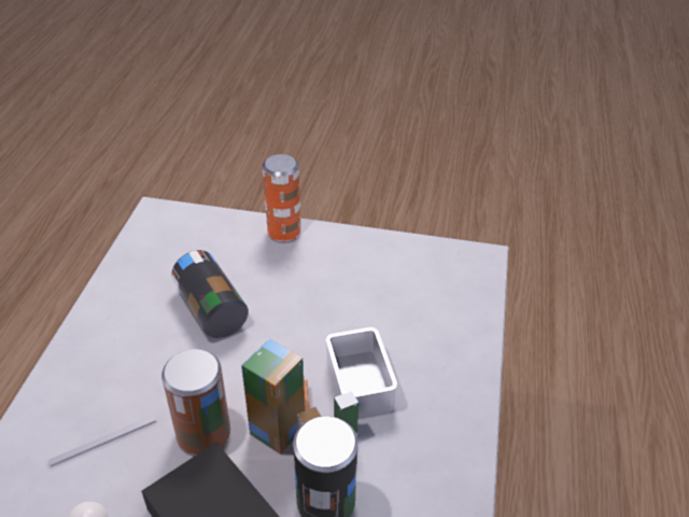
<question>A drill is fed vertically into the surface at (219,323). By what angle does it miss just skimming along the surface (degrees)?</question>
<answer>0 deg</answer>
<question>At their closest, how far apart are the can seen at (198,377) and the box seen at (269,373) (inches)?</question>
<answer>0.9 in</answer>
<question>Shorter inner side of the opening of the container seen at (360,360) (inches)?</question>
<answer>2.4 in</answer>
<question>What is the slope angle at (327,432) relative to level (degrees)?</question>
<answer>0 deg</answer>
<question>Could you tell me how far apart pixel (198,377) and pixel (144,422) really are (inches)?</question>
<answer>5.7 in</answer>
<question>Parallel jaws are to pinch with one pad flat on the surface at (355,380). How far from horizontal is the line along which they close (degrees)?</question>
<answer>90 deg</answer>
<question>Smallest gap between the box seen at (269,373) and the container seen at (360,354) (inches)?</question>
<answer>1.9 in</answer>
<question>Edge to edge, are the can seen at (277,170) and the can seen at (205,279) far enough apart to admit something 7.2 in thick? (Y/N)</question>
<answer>N</answer>
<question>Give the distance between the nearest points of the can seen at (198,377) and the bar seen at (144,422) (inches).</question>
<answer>1.1 in</answer>
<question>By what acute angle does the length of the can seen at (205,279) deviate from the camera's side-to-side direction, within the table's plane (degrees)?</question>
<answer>59 deg</answer>
